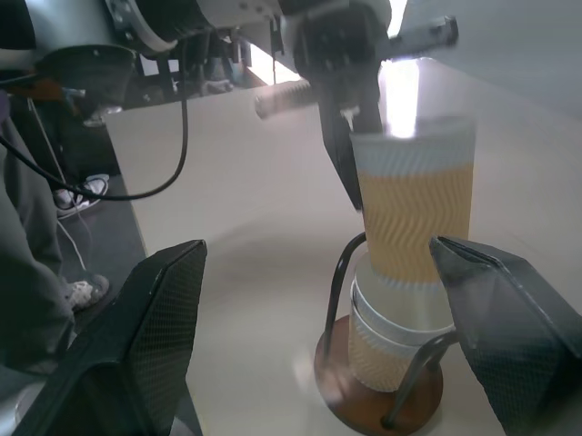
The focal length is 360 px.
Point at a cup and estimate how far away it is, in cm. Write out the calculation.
Position in the image: (416, 177)
Endpoints: (363, 210), (471, 195)
Span in the image = √((471 − 363)² + (210 − 195)²) = 109 px
True span ≈ 5.4 cm
Distance = focal length × true span / span in the image = 360 × 5.4 / 109 = 17.8 cm
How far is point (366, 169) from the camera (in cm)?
18.2
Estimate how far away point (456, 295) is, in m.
0.089
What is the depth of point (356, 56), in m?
0.187
